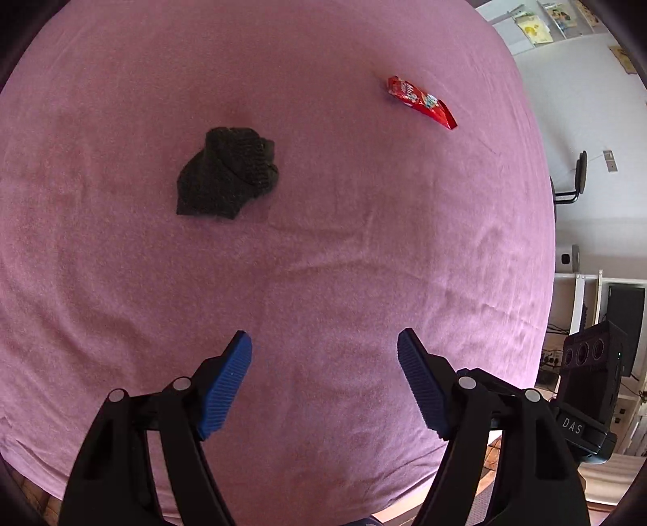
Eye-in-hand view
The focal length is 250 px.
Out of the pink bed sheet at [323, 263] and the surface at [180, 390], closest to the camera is the surface at [180, 390].
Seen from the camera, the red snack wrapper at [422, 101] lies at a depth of 22.1 cm.
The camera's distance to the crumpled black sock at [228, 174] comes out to 14.2 cm.
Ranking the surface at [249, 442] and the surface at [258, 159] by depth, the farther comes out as the surface at [249, 442].
